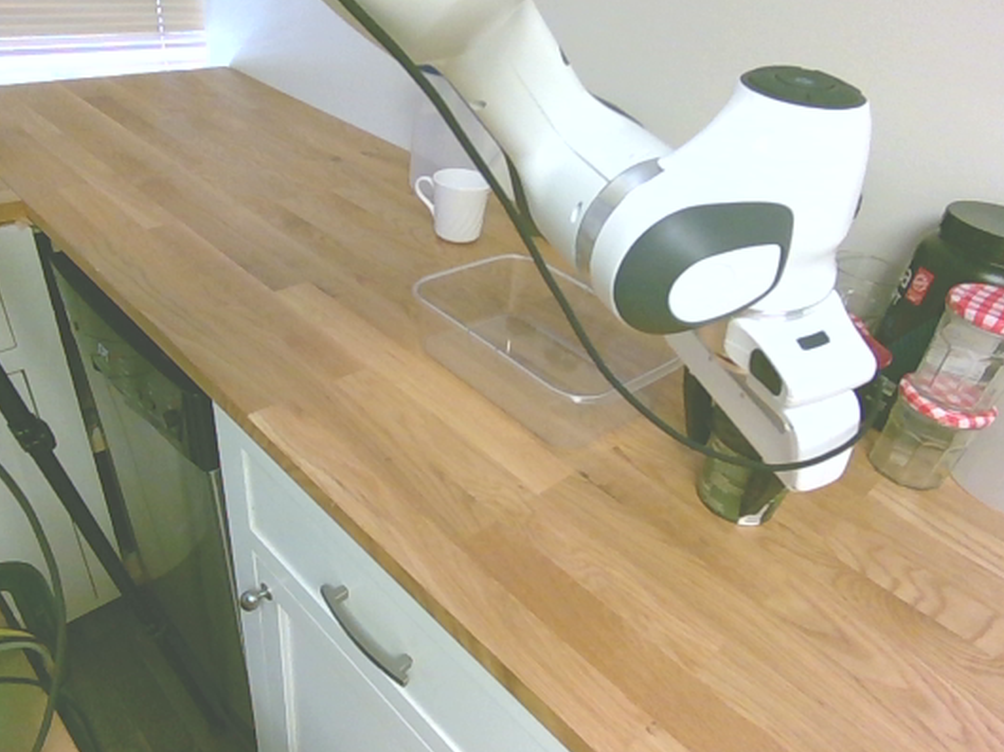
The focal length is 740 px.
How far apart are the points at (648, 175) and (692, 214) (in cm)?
4.1
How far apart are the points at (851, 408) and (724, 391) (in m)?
0.109
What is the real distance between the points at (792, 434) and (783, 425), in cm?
1.8
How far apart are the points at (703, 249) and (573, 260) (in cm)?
9.4
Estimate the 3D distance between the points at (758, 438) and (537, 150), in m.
0.263
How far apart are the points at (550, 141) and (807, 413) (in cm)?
24.0
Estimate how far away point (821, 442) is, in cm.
48.1
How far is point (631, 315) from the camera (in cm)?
42.9
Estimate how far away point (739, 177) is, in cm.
40.0
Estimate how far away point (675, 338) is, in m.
0.633
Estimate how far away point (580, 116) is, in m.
0.463
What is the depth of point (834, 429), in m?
0.478
